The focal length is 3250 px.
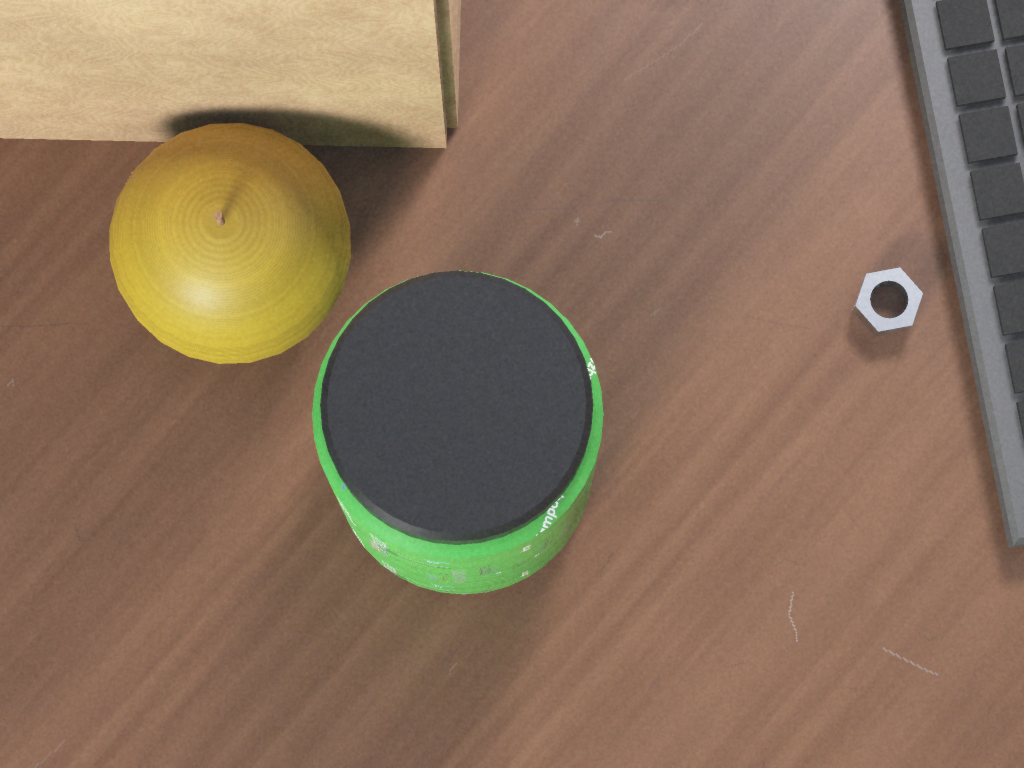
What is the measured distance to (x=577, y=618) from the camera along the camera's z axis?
1.040 metres

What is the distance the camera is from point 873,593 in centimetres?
104.1

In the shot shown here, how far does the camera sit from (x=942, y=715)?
103.6cm

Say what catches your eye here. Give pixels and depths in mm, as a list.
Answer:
- nut [900,285]: 1046 mm

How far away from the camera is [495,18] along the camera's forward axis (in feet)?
3.505

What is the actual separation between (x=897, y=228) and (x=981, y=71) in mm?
57

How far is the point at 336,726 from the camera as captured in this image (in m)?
1.035

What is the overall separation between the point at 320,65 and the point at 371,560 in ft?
0.573

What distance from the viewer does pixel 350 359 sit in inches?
35.45

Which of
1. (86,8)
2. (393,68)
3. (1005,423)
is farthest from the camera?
(1005,423)

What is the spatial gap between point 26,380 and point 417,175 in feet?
0.470

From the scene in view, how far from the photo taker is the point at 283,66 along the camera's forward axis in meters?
0.957

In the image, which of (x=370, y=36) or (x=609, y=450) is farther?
(x=609, y=450)

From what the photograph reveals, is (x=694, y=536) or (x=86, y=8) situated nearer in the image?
(x=86, y=8)

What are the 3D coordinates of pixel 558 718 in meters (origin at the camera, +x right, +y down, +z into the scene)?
(0.015, 0.107, 1.035)

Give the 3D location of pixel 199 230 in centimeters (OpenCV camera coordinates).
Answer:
(-9.5, -4.7, 98.7)

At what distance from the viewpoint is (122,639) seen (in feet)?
3.409

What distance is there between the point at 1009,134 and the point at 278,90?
0.782ft
